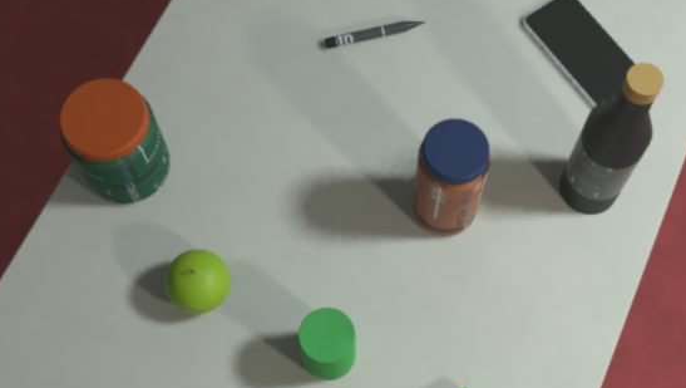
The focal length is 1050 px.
I want to know how far the surface at x=564, y=33 is from the camera. Tell me briefly.
Answer: Roughly 112.2cm.
Where along the depth axis is the surface at x=588, y=138, counting from the camera? Answer in a sentence.
Answer: It's 93.2cm away.
the depth at the surface at x=413, y=137? Tell me briefly.
Answer: About 108.7cm from the camera.
Say the depth of the surface at x=345, y=348. Tell me briefly.
Answer: Close to 92.9cm.
